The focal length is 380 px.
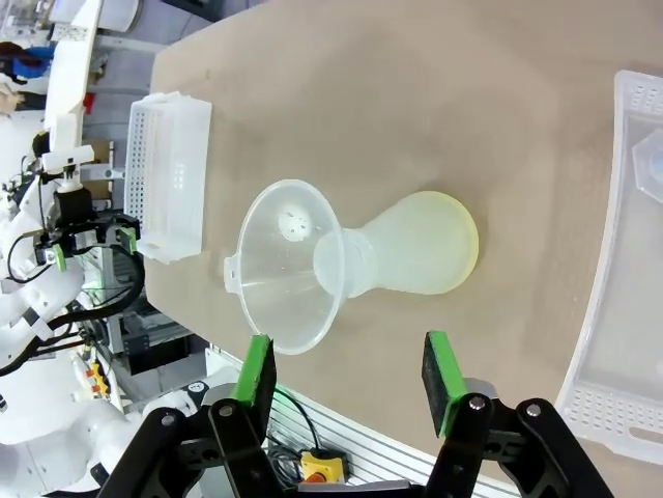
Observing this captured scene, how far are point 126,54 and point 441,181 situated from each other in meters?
3.872

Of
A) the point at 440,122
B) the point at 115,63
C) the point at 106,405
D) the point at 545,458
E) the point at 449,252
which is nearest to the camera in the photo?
the point at 545,458

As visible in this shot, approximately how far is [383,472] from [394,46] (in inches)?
27.66

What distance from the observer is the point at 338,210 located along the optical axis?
0.454m

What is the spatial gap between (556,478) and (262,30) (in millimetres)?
612

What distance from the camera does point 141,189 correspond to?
2.335 feet

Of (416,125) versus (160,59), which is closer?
(416,125)

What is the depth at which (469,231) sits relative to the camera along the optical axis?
13.36 inches

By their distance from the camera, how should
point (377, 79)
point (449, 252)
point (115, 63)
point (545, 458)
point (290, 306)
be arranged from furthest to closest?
point (115, 63), point (377, 79), point (449, 252), point (290, 306), point (545, 458)

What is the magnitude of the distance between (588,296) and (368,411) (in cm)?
30.8

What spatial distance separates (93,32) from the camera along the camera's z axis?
3.587 feet

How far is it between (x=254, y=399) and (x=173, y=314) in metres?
0.739

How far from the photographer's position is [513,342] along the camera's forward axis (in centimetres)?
34.1

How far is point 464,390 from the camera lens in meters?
0.102

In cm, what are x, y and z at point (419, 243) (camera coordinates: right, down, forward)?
(6.5, -0.9, 28.2)

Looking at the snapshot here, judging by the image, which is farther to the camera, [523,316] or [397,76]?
[397,76]

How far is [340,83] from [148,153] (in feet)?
1.594

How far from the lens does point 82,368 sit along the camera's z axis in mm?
1952

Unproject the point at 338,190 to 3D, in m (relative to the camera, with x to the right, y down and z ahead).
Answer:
(0.004, -0.078, 0.450)

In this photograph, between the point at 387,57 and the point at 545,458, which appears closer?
the point at 545,458

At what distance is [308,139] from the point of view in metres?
0.470

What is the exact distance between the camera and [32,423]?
2228 mm

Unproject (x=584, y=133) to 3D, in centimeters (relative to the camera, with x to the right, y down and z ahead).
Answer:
(22.8, -11.0, 27.5)
